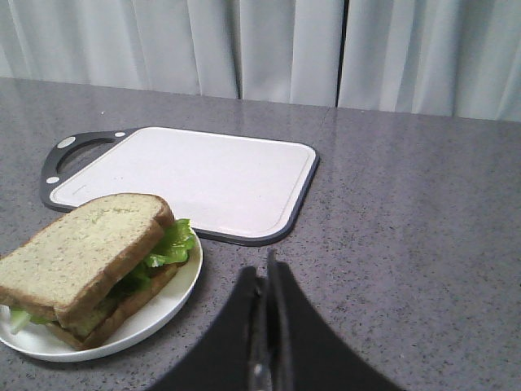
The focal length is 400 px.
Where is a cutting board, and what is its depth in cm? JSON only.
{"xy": [239, 187], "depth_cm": 50.8}
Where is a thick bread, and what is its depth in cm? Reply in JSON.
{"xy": [57, 276], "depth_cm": 29.6}
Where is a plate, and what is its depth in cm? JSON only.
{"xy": [35, 341], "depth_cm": 31.8}
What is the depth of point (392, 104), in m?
0.728
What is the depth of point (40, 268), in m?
0.310
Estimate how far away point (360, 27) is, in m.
0.675
